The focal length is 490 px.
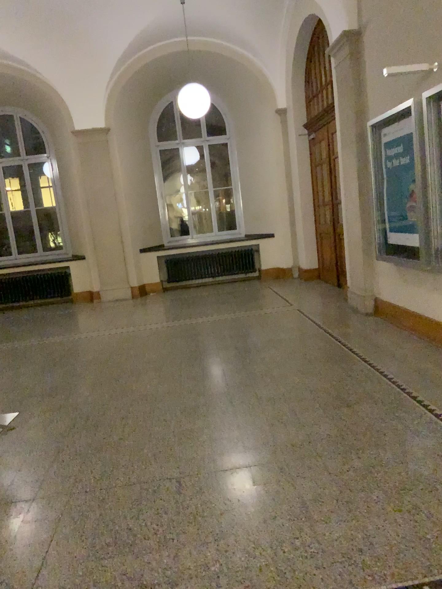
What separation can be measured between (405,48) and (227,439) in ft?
12.2

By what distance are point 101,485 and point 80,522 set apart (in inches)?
12.4

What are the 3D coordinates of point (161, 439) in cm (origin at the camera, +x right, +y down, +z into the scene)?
(-38, 99, 319)

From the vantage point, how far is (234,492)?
2.49 metres

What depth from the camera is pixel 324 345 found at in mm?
4863

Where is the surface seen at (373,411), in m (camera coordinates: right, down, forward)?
(1.01, 0.82, 3.23)

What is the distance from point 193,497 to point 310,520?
0.61 m

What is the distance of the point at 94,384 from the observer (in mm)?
4453

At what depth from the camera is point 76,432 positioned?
3.44 meters

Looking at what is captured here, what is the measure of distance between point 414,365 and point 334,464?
1724 millimetres

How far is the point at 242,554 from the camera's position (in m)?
2.04

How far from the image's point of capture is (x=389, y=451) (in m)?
2.72

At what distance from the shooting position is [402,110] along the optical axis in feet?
14.4

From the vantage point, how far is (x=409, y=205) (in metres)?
4.61

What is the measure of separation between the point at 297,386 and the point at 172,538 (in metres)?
1.88

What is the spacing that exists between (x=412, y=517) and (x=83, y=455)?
1941mm

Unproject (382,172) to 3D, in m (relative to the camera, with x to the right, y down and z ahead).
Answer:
(1.64, -1.17, 4.97)

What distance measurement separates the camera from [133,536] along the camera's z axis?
2.23 metres
